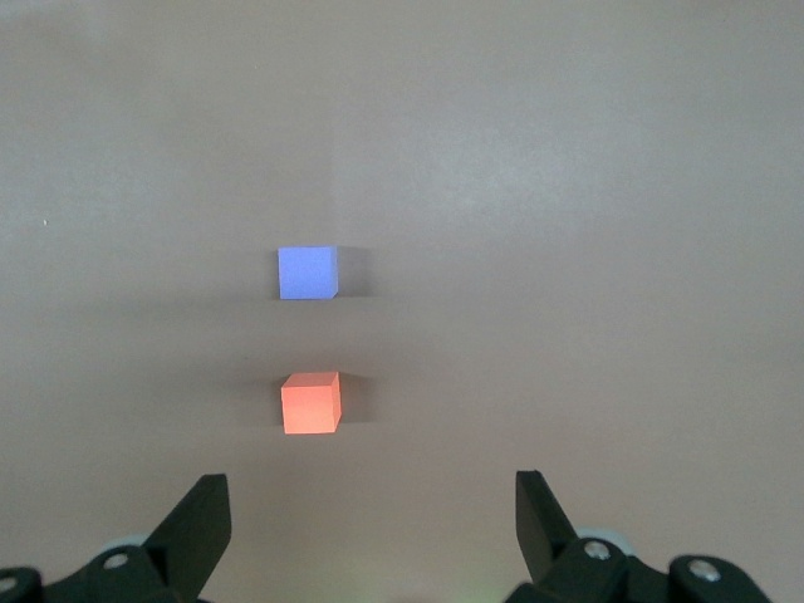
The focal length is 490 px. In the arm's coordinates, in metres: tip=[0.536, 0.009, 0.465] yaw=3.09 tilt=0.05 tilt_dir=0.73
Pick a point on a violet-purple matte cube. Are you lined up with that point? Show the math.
Violet-purple matte cube: pixel (307, 273)
Going straight down, the gripper lands at: (405, 295)
Offset right in the picture ≈ -0.112 m
Offset up in the picture ≈ 0.035 m
Picture right, in the arm's axes = (cos(yaw), sin(yaw)) = (cos(3.09), sin(3.09)) = (-0.999, 0.052)
Picture up, in the arm's axes = (-sin(yaw), cos(yaw)) = (-0.052, -0.999)
Move = offset right × picture right + offset up × picture up = -0.112 × (-0.999, 0.052) + 0.035 × (-0.052, -0.999) = (0.110, -0.041) m
Target = tip + move = (0.536, 0.009) + (0.110, -0.041) = (0.646, -0.032) m
Distance to move = √(0.110² + (-0.041)²) = 0.117 m
Lined up (within 0.02 m)? 0.117 ≥ 0.02, so no
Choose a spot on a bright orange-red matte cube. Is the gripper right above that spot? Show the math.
Bright orange-red matte cube: pixel (310, 403)
Going straight down, the gripper lands at: (405, 295)
Offset right in the picture ≈ -0.115 m
Offset up in the picture ≈ -0.124 m
Picture right, in the arm's axes = (cos(yaw), sin(yaw)) = (cos(3.09), sin(3.09)) = (-0.999, 0.052)
Picture up, in the arm's axes = (-sin(yaw), cos(yaw)) = (-0.052, -0.999)
Move = offset right × picture right + offset up × picture up = -0.115 × (-0.999, 0.052) + (-0.124) × (-0.052, -0.999) = (0.121, 0.118) m
Target = tip + move = (0.536, 0.009) + (0.121, 0.118) = (0.657, 0.127) m
Distance to move = √(0.121² + 0.118²) = 0.169 m
Lined up (within 0.02 m)? 0.169 ≥ 0.02, so no
